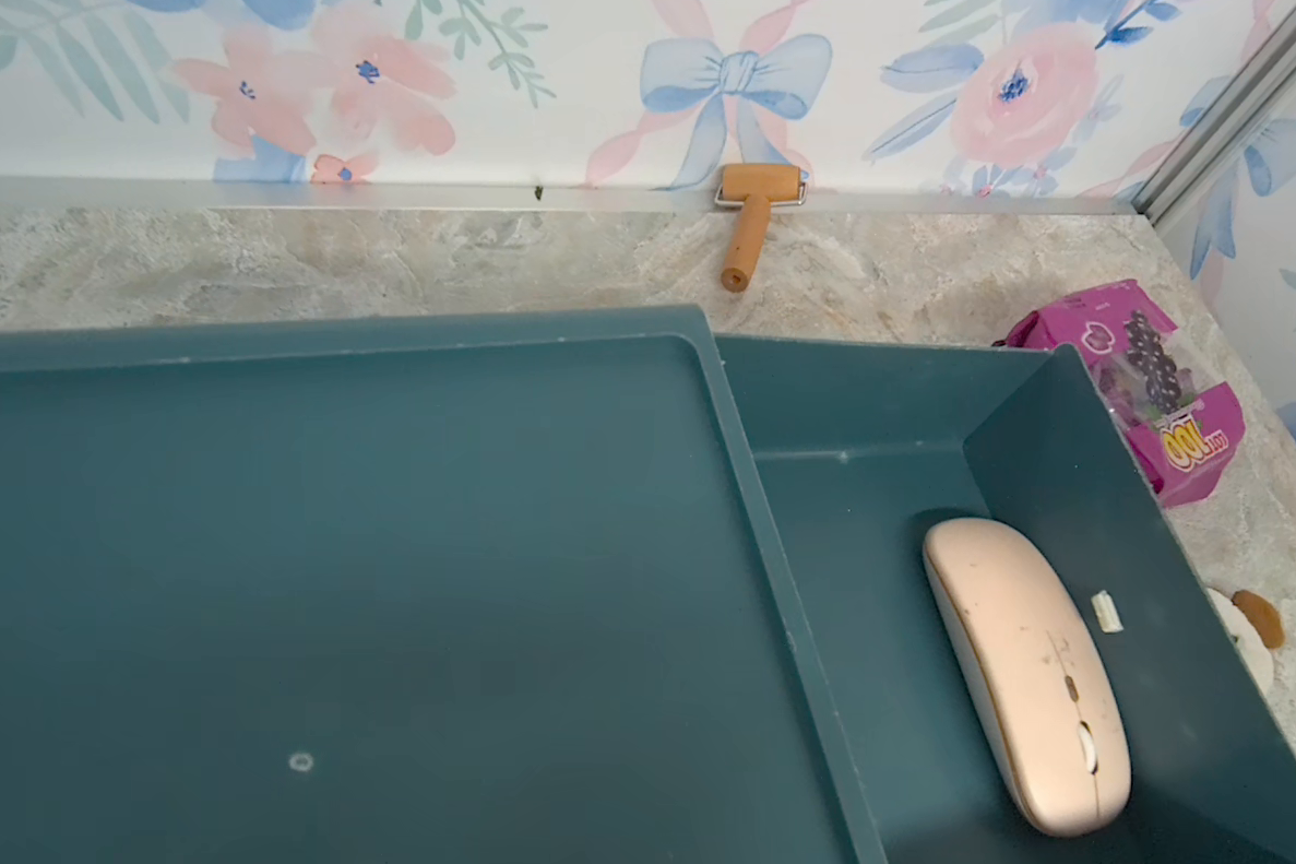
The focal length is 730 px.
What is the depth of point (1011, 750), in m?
0.239
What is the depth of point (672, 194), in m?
0.555
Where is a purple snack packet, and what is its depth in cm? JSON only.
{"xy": [1186, 425], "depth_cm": 50.9}
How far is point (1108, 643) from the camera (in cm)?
27.3
